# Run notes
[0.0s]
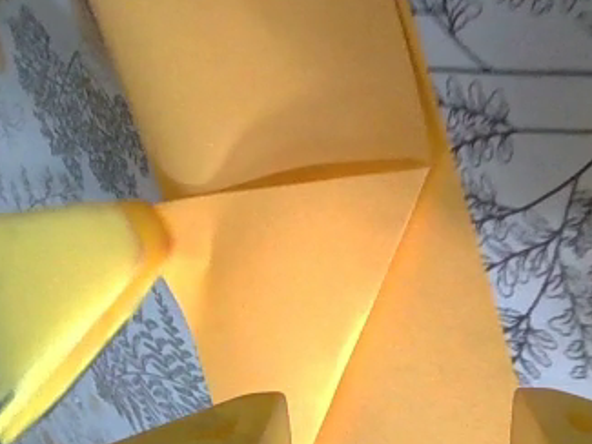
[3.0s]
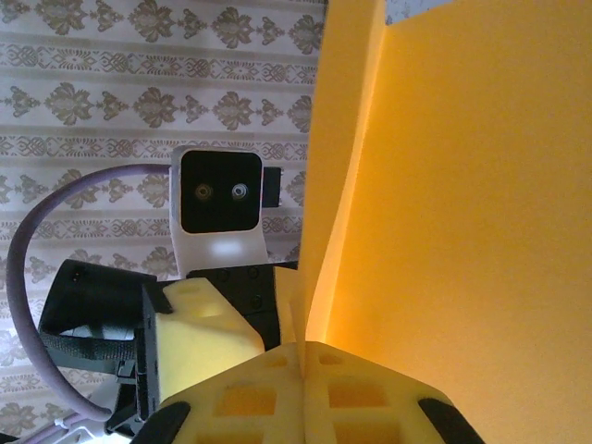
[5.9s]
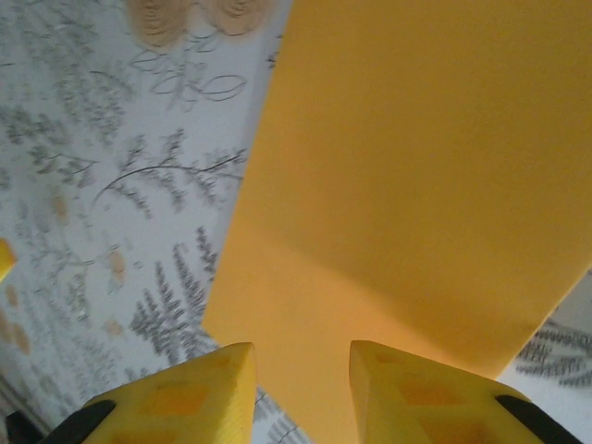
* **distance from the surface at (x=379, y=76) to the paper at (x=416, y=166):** 3 centimetres.
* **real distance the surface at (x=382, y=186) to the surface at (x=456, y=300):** 4 centimetres.
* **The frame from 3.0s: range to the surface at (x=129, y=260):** 65 centimetres.
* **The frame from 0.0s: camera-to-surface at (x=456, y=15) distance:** 9 centimetres.
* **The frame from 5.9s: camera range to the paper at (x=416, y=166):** 10 centimetres.
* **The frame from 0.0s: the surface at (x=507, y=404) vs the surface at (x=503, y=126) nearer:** The surface at (x=503, y=126).
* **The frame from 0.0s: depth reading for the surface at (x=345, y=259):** 13 centimetres.
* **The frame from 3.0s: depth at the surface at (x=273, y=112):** 66 centimetres.
